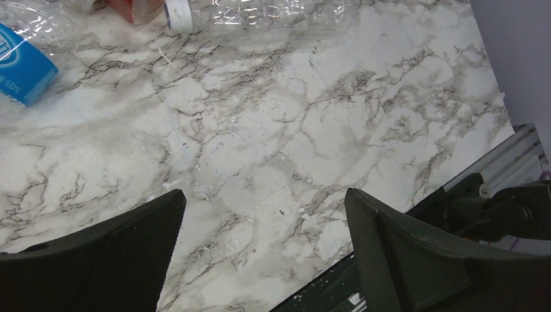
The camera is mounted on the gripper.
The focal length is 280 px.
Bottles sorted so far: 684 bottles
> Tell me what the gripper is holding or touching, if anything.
The gripper's fingers are apart and nothing is held between them.
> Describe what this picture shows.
A white marble-patterned surface with clear plastic bottles along its top edge, one with a blue label, seen past two dark gripper fingers, with a dark rail-like structure at the lower right.
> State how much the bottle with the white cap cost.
Can't tell from the photo.
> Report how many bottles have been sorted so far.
So far, 684 bottles have been sorted.
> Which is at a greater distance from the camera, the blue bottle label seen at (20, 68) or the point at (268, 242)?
The point at (268, 242).
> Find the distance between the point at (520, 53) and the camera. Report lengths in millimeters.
530 millimeters.
